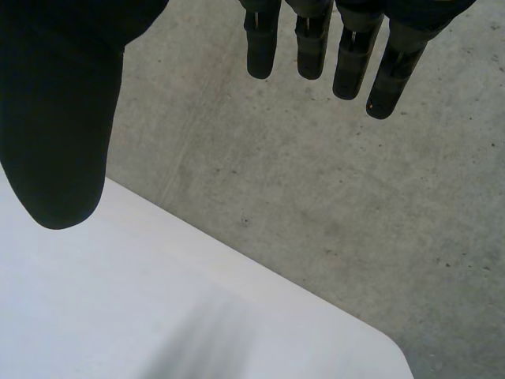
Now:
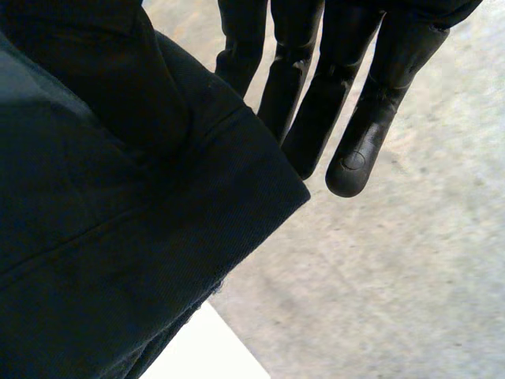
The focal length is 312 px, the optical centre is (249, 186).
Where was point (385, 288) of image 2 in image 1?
[427, 176]
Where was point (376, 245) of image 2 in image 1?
[405, 134]
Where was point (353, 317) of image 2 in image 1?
[403, 217]
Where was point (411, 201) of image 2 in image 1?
[428, 75]
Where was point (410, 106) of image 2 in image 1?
out of view
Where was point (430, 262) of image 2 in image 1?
[467, 131]
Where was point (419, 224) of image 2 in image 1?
[443, 96]
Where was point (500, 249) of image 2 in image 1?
out of view
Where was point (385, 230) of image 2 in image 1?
[409, 115]
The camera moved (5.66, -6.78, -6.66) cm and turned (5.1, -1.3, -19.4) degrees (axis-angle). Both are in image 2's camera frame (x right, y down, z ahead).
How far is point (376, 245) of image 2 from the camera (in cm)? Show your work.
Match in image 1: (405, 134)
Lens distortion: small
Corrected for the turn = (405, 134) rotated by (-5.1, 1.3, 19.4) degrees = (417, 217)
Shift in x = 417 - 376 = 41 px
Pixels from centre = 417 - 249 = 168 px
Depth = (focal length * move right - pixels from centre * move ahead) / shift = (312 * 5.66 - 168 * (-6.66)) / 41 = (1765.92 - (-1118.88)) / 41 = 2884.8 / 41 = 70.4 cm
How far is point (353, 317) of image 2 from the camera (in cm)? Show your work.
Match in image 1: (403, 217)
Lens distortion: small
Corrected for the turn = (403, 217) rotated by (-5.1, 1.3, 19.4) degrees = (391, 298)
Shift in x = 391 - 353 = 38 px
Pixels from centre = 391 - 249 = 142 px
Depth = (focal length * move right - pixels from centre * move ahead) / shift = (312 * 5.66 - 142 * (-6.66)) / 38 = (1765.92 - (-945.72)) / 38 = 2711.64 / 38 = 71.4 cm
